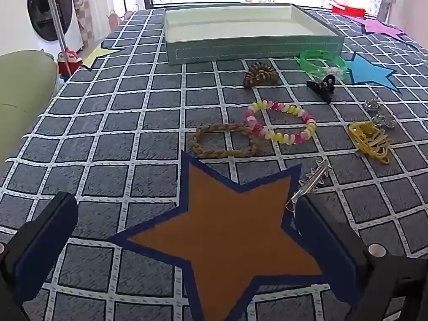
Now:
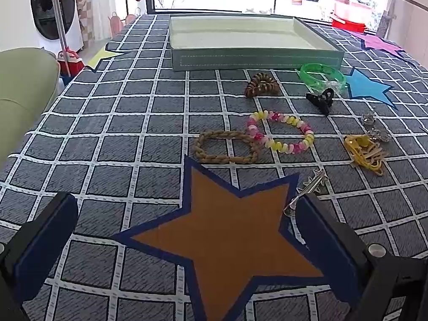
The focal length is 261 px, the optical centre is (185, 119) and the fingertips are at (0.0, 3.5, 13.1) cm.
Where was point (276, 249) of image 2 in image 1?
[278, 247]
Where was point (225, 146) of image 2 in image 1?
[223, 140]
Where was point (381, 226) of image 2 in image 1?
[389, 217]
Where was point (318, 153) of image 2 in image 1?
[321, 143]
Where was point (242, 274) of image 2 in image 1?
[243, 275]
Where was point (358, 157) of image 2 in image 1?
[363, 145]
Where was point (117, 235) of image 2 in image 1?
[113, 236]
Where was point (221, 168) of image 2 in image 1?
[220, 163]
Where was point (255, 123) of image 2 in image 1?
[254, 114]
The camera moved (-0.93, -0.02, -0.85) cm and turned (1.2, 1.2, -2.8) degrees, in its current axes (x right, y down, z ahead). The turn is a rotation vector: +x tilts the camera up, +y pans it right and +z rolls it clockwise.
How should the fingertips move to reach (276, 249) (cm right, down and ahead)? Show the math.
In image 1: (278, 247)
Lens distortion: too large to triangulate
Depth ≈ 16.1 cm
Right of the camera ≈ 6.5 cm
Down from the camera ≈ 9.2 cm
Offset = (right, down, depth) - fingertips = (6.5, 9.2, 16.1) - (0.0, 3.5, 13.1) = (6.5, 5.7, 3.0) cm
Is that point where the fingertips would close? no
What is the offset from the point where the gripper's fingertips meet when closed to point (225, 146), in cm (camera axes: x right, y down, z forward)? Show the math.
In image 1: (223, 140)
Lens distortion: small
With the camera's turn undone = (223, 140) rotated by (-1.2, -1.2, 2.8) degrees = (216, 147)
Shift in x = 216 - 225 = -9 px, too small to triangulate
Depth ≈ 25.1 cm
Right of the camera = (x - centre x) · depth / focal length = (225 - 185) · 25.1 / 261 = 3.8 cm
Down from the camera = (y - centre y) · depth / focal length = (146 - 119) · 25.1 / 261 = 2.6 cm
Offset = (right, down, depth) - fingertips = (3.8, 2.6, 25.1) - (0.0, 3.5, 13.1) = (3.8, -0.9, 12.0) cm
Is that point where the fingertips would close? no
